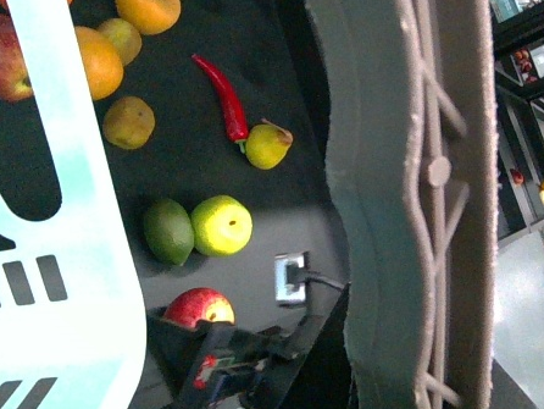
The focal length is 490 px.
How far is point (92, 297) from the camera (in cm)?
22.6
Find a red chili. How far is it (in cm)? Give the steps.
Position in the image: (223, 98)
Endpoints: (207, 60), (243, 140)
Size in pixels = sqrt((243 - 207)^2 + (140 - 60)^2) = 88 px
Actual size: about 13.0 cm
Depth = focal length * actual size / size in pixels = 490 * 13.0 / 88 = 72.4 cm
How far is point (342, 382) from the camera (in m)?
0.07
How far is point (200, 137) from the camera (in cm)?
67.5
